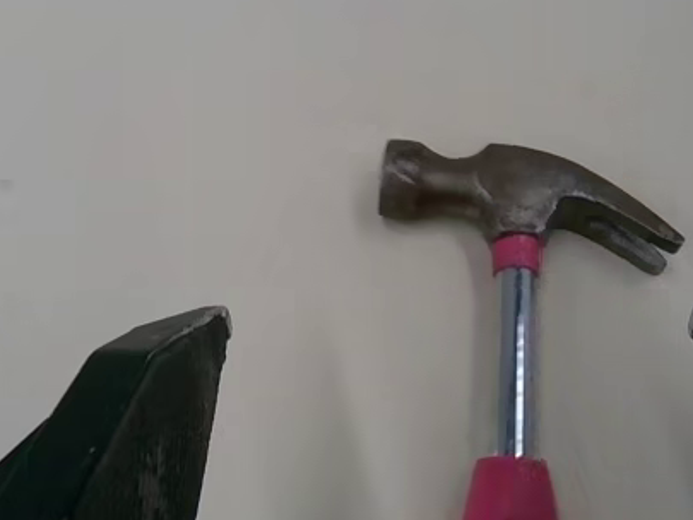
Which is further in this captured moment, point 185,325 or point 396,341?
point 396,341

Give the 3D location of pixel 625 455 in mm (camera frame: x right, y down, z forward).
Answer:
(63, 45, 149)

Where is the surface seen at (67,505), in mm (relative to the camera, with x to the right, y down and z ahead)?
(-24, 21, 59)

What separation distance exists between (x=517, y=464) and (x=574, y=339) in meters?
0.041

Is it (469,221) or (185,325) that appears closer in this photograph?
(185,325)

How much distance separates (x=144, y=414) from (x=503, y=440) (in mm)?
94

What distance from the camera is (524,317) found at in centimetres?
15.6

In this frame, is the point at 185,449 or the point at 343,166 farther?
the point at 343,166

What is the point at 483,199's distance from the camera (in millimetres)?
167

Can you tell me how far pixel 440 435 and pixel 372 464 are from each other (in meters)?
0.017

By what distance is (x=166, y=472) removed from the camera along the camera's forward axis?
0.255ft

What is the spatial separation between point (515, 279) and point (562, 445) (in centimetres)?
4.0

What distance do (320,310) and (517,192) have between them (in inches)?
2.27

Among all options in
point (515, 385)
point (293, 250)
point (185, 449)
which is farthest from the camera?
point (293, 250)

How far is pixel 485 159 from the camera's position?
0.172 metres

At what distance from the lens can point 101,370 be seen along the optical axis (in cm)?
7.5

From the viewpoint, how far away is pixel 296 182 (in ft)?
0.631

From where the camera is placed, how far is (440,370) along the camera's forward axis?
0.535 feet

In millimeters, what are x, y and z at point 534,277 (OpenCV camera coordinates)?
(46, 4, 161)

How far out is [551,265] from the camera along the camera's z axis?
0.173 metres

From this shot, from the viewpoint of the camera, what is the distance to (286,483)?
154 millimetres

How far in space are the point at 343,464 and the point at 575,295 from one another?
0.071m

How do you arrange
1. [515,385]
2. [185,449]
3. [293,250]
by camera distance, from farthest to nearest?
[293,250]
[515,385]
[185,449]
